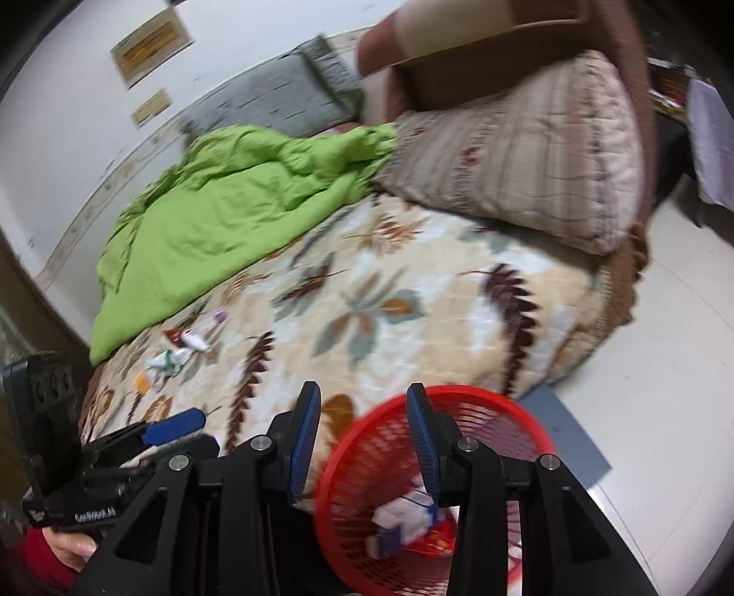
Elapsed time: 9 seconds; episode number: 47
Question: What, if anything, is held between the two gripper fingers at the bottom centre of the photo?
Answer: Nothing is held between the two gripper fingers.

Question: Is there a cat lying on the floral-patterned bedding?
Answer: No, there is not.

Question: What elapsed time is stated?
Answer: The stated elapsed time is 9 seconds.

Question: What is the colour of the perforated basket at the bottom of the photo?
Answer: The perforated basket is red.

Question: The grey mat at pixel x=569, y=435 is how far from the crumpled green quilt at pixel x=220, y=215? I need it in cm.
Answer: ~96.8 cm

Question: The grey mat at pixel x=569, y=435 or the crumpled green quilt at pixel x=220, y=215: which one is nearer the camera?
Answer: The grey mat

